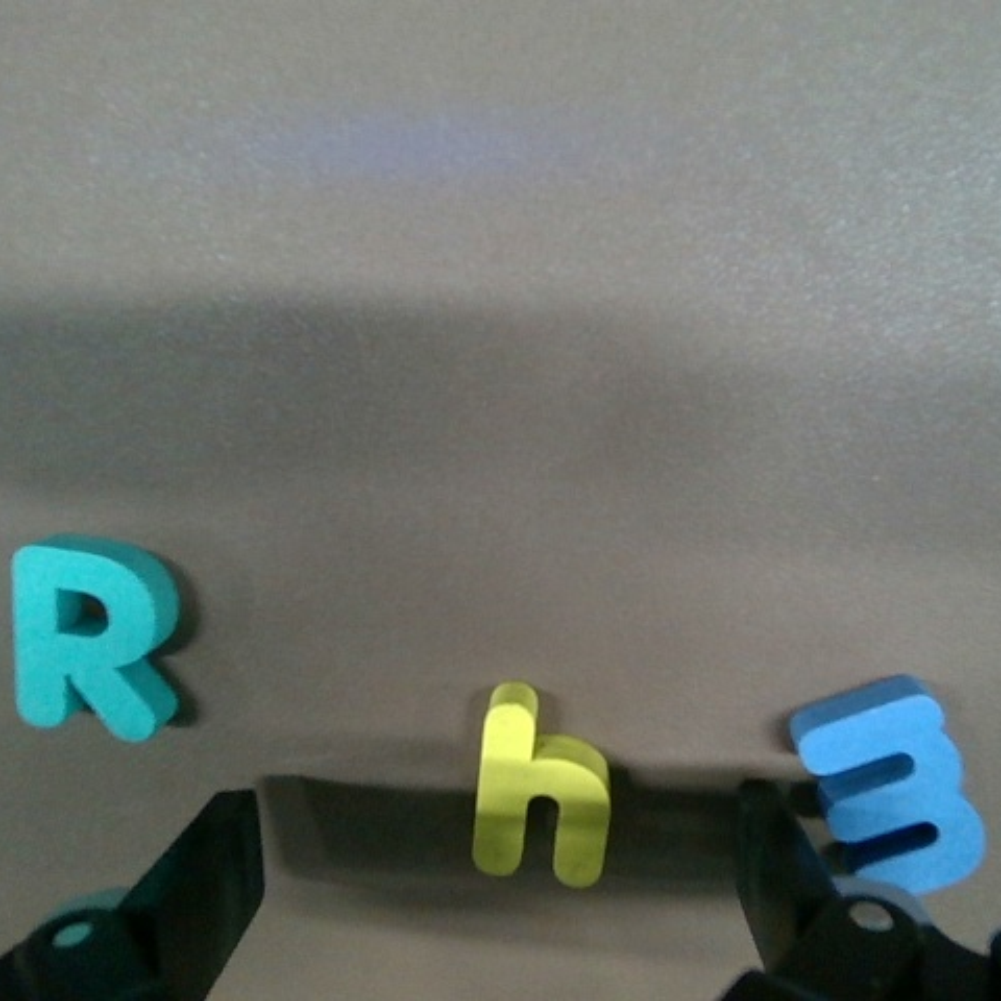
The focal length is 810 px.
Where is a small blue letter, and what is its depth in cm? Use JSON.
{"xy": [78, 657], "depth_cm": 13.9}
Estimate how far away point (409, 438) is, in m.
0.133
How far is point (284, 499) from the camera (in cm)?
13.7
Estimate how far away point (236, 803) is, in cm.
14.1
